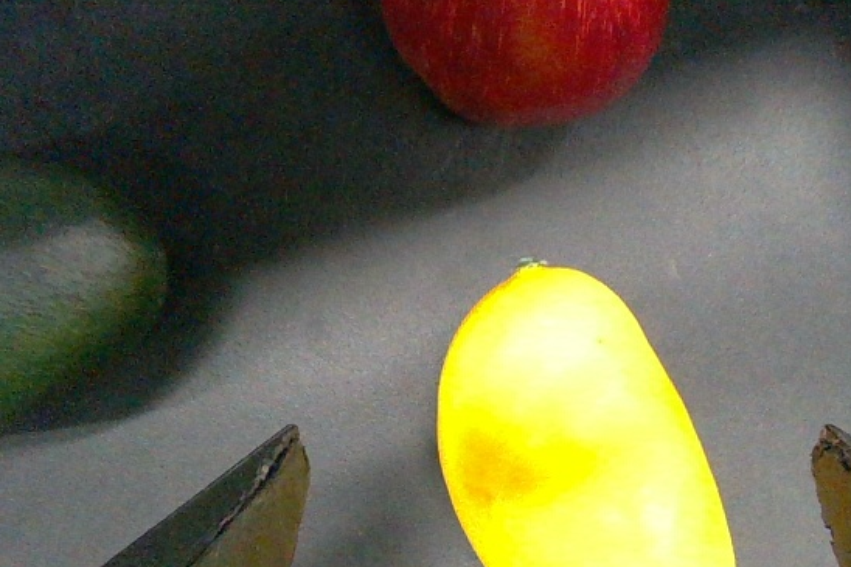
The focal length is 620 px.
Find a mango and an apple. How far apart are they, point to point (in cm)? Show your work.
Mango: pixel (583, 437), depth ≈ 12.5 cm
Apple: pixel (528, 2), depth ≈ 12.3 cm
Offset across the image ≈ 8.8 cm
Depth offset = 12.5 - 12.3 = 0.2 cm
Distance = sqrt(offset across the image^2 + depth offset^2) = sqrt(8.8^2 + 0.2^2) = 8.8 cm
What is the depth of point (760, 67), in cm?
19.6
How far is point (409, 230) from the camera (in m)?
0.177
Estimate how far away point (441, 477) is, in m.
0.172
